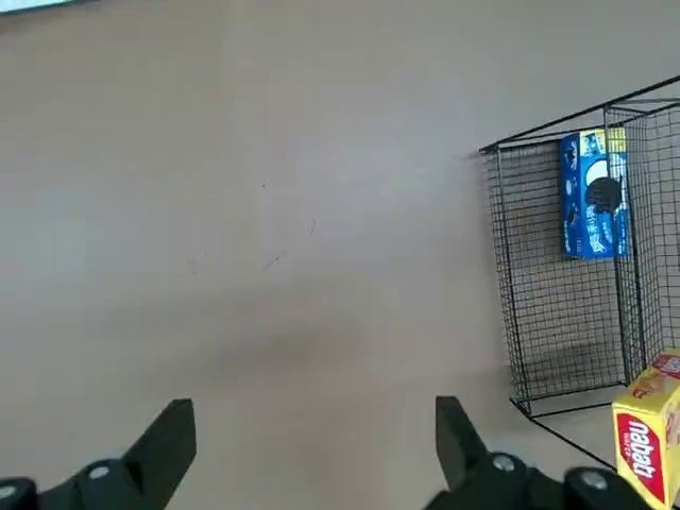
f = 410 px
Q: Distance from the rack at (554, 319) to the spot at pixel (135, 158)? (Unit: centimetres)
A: 67.8 cm
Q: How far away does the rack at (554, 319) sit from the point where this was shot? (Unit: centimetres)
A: 63.0 cm
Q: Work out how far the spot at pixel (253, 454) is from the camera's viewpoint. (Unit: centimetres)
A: 65.1 cm
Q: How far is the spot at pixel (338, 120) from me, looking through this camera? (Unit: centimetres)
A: 60.3 cm
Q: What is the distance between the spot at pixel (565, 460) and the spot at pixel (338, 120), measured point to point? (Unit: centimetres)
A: 64.3 cm
